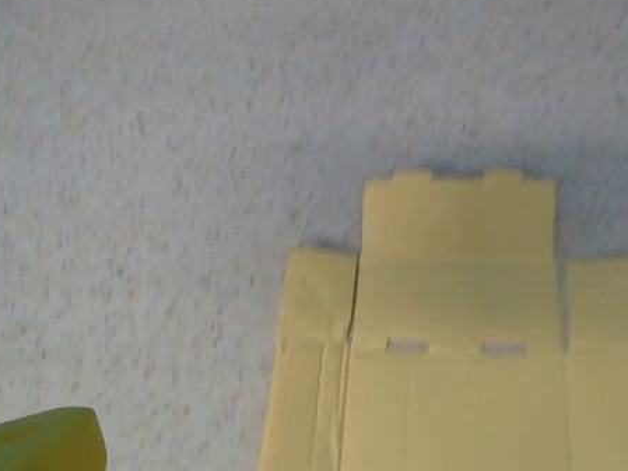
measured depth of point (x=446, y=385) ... 10 in
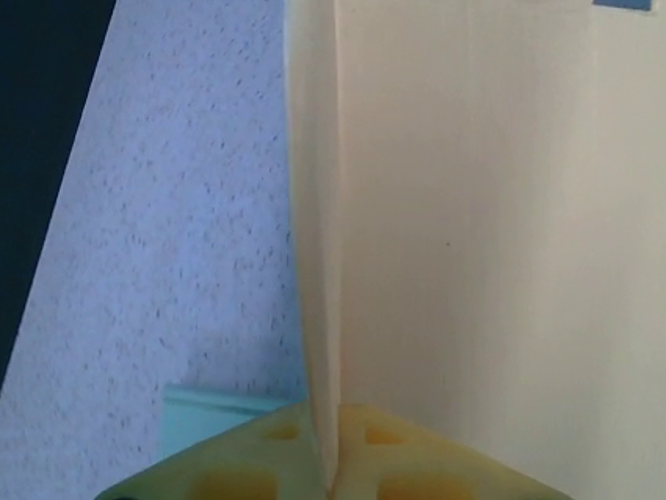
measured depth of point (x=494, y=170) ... 5 in
